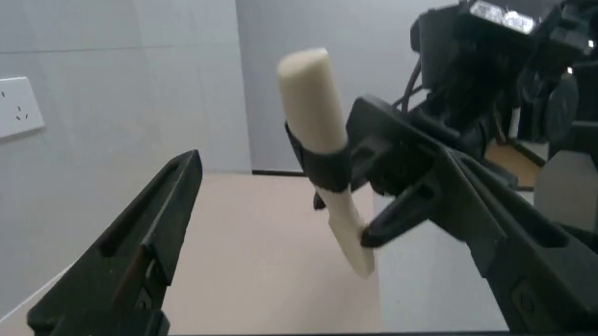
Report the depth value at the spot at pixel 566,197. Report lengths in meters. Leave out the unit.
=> 0.372
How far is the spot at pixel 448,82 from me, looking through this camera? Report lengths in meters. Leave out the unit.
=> 0.221
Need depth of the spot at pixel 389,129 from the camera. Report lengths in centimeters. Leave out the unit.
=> 22.6
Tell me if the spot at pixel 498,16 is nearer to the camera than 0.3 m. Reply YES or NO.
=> YES
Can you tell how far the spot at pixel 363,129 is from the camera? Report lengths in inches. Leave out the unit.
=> 9.5
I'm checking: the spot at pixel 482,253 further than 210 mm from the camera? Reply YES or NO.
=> NO
